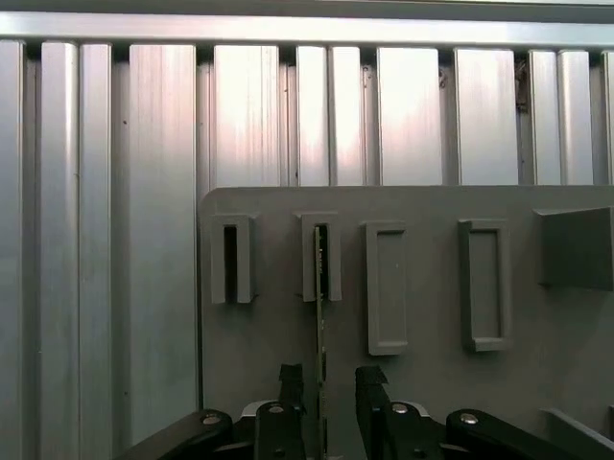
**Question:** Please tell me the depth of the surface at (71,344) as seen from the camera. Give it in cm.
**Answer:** approx. 17 cm

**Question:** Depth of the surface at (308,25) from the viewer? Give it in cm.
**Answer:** approx. 19 cm

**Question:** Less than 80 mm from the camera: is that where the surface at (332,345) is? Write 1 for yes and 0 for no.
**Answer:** 0

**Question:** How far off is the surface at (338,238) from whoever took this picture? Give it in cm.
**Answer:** approx. 15 cm

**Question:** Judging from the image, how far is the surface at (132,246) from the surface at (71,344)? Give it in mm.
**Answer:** approx. 53 mm

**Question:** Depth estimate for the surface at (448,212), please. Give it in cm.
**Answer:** approx. 18 cm

